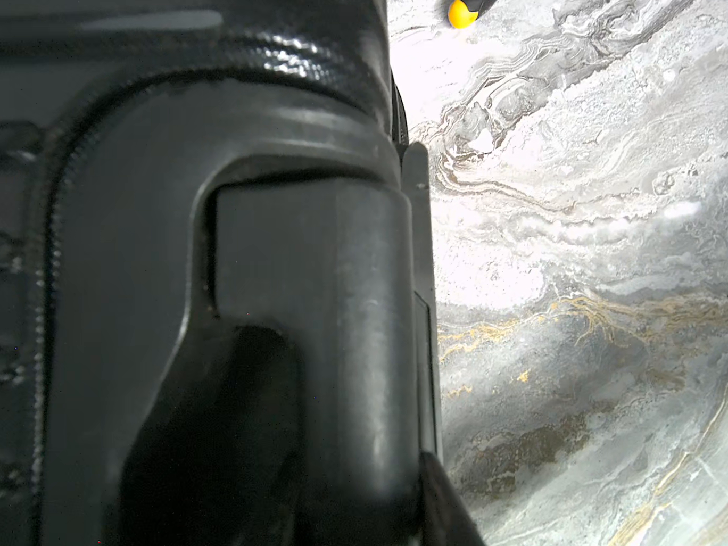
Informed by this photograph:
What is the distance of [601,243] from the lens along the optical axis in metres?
0.298

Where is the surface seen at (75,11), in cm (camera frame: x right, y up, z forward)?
(-4.9, 4.2, 6.2)

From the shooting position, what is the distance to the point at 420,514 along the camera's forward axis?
6.9cm

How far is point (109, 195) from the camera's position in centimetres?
6.4

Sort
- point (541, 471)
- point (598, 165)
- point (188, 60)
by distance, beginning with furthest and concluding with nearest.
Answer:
point (598, 165) > point (541, 471) > point (188, 60)

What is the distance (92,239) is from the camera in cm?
6.5

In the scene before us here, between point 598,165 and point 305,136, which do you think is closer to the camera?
point 305,136

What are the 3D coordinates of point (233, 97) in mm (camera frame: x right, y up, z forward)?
(-23, 29, 64)

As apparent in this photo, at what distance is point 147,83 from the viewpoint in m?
0.064

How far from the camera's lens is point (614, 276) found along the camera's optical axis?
29.6 centimetres

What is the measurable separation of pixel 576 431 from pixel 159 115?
0.337m

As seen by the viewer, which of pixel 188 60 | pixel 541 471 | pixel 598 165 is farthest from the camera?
pixel 598 165

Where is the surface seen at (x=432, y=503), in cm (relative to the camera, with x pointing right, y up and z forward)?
(1.3, -4.0, 6.6)

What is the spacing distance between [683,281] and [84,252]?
15.48 inches

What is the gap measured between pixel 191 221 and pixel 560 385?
30.8 cm

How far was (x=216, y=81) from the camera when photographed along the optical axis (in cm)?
6.4

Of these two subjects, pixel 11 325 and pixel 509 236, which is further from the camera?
pixel 509 236

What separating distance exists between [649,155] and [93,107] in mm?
386

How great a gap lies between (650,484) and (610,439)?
0.045m

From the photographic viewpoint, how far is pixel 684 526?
280 millimetres

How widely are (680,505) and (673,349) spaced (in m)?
0.116

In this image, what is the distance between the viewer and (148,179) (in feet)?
0.211

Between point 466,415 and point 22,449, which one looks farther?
point 466,415
